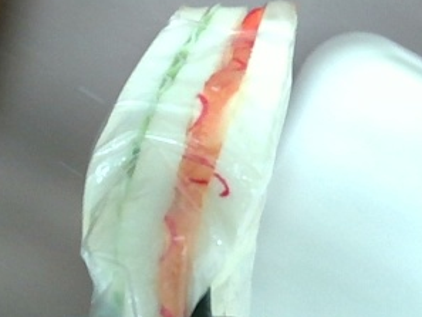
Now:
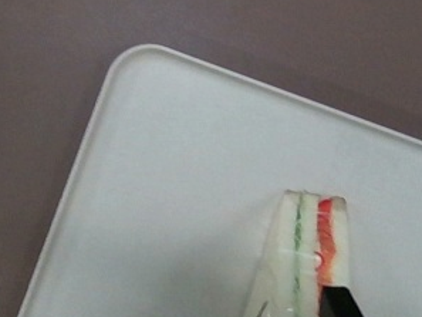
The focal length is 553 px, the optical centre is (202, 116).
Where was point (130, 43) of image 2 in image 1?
[339, 33]
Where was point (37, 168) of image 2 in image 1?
hidden
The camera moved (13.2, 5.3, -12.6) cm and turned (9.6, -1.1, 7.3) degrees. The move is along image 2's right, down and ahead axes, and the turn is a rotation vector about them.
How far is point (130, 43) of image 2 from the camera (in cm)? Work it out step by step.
Match in image 1: (339, 33)
Lens distortion: small
Corrected for the turn = (339, 33) rotated by (-9.6, 1.1, -7.3) degrees = (343, 109)
Parallax in x = 343 − 130 = 213 px
Pixels from centre = 343 − 202 = 141 px
Depth = (focal length × move right − pixels from centre × move ahead) / parallax = (553 × 13.2 − 141 × (-12.6)) / 213 = (7299.6 − (-1776.6)) / 213 = 9076.2 / 213 = 42.6 cm
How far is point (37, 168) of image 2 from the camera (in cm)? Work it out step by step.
Match in image 1: hidden, so can't triangulate
Depth ≈ 42.1 cm
